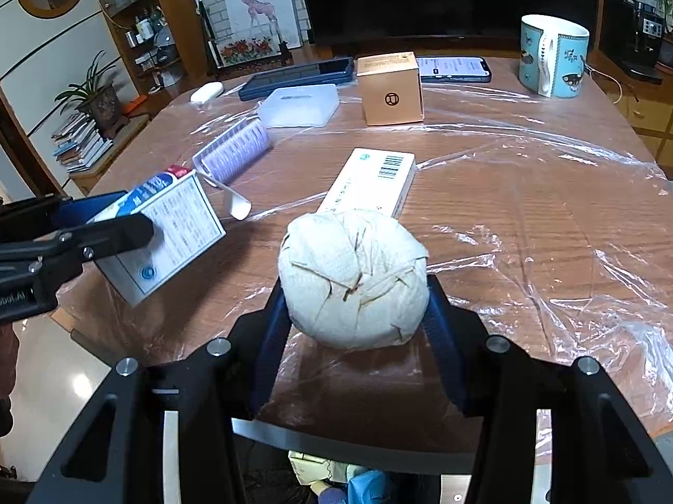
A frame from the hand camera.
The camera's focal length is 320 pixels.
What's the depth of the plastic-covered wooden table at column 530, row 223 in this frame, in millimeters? It's 200 mm away.
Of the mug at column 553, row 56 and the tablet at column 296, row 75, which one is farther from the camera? The tablet is the farther one.
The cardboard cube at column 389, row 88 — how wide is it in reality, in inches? My estimate is 2.3 in.
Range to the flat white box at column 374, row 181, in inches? Depth: 9.1 in.
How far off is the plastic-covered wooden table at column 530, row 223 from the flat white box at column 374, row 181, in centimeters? It comes to 11.6 cm.
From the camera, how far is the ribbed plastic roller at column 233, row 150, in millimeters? About 277 mm from the camera.
